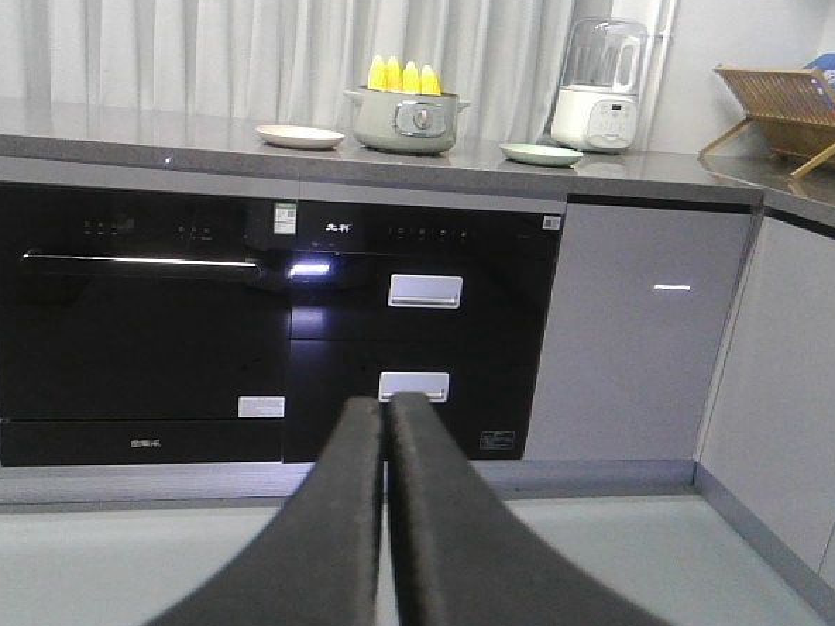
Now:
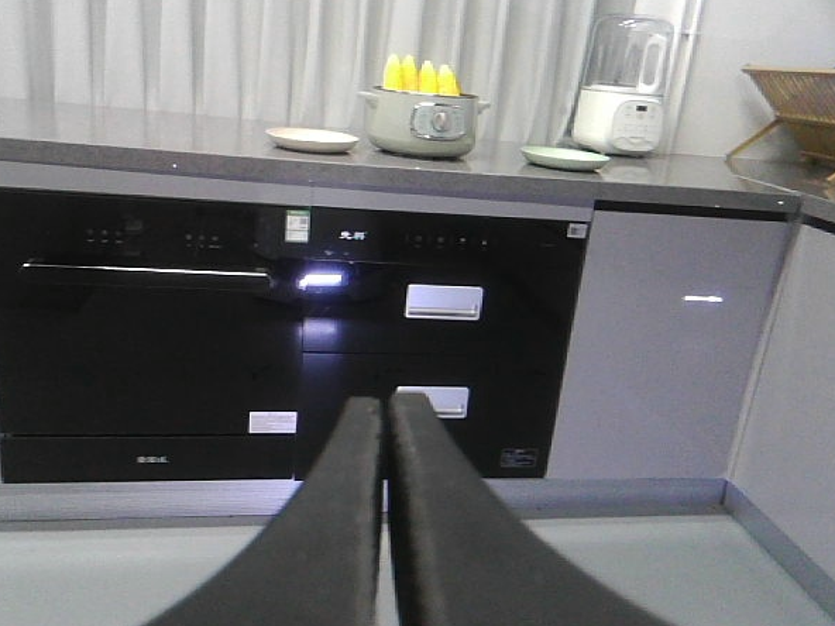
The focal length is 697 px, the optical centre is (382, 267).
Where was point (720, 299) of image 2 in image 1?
[687, 287]
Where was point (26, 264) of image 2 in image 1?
[25, 254]
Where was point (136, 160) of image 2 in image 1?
[130, 155]
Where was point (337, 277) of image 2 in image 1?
[324, 267]
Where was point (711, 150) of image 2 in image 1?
[685, 147]
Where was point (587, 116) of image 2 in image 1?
[564, 114]
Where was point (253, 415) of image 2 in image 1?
[242, 400]
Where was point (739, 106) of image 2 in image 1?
[712, 105]
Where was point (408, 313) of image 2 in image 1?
[391, 302]
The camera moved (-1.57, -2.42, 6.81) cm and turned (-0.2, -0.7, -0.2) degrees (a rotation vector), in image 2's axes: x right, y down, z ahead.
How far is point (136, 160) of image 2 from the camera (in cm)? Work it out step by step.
Same point in image 1: (130, 155)
Lens distortion: small
Corrected for the turn = (130, 155) rotated by (0.2, 0.7, 0.2) degrees = (140, 152)
Shift in y = 152 - 160 = -8 px, too small to triangulate
Depth ≈ 127.6 cm
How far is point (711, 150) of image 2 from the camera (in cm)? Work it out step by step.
Same point in image 1: (685, 147)
Lens distortion: small
Corrected for the turn = (685, 147) rotated by (0.2, 0.7, 0.2) degrees = (696, 145)
Shift in x = 696 - 711 = -15 px
Pixels from centre = 696 - 382 = 314 px
Depth = (focal length * move right - pixels from centre * move ahead) / shift = (697 * (-1.57) - 314 * 6.81) / (-15) = (-1094.29 - 2138.34) / (-15) = -3232.63 / (-15) = 215.5 cm
